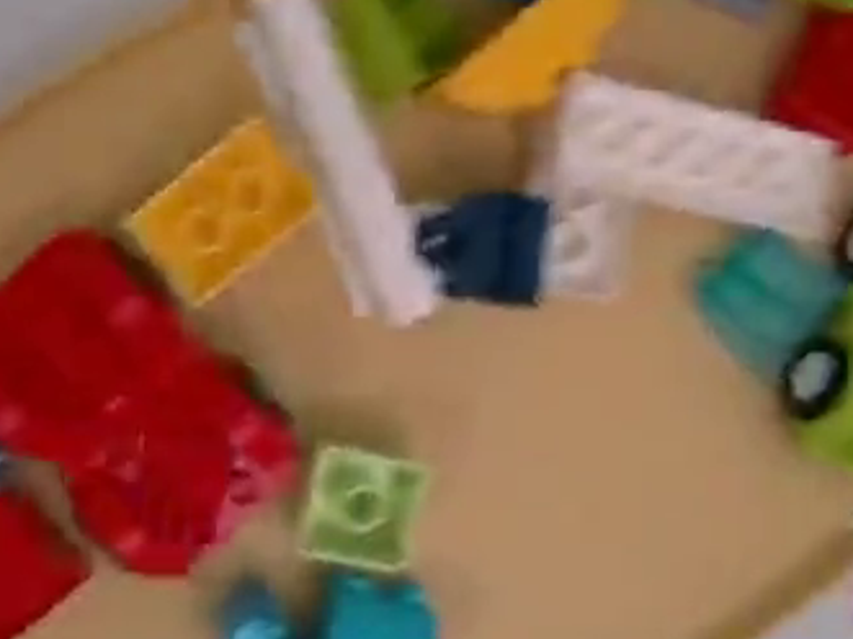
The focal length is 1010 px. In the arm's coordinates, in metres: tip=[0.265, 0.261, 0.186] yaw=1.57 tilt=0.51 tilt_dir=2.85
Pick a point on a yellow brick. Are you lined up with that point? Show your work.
Yellow brick: at (222, 212)
Going straight down, the gripper lands at: (267, 360)
Offset right in the picture ≈ -0.013 m
Offset up in the picture ≈ 0.045 m
Picture right, in the arm's axes = (cos(yaw), sin(yaw)) = (cos(1.57), sin(1.57)) = (0.001, 1.000)
Picture up, in the arm's axes = (-sin(yaw), cos(yaw)) = (-1.000, 0.001)
Move = offset right × picture right + offset up × picture up = -0.013 × (0.001, 1.000) + 0.045 × (-1.000, 0.001) = (-0.045, -0.013) m
Target = tip + move = (0.265, 0.261) + (-0.045, -0.013) = (0.220, 0.248) m
Length of the move = √((-0.045)² + (-0.013)²) = 0.047 m
Lined up (within 0.02 m)? 0.047 ≥ 0.02, so no
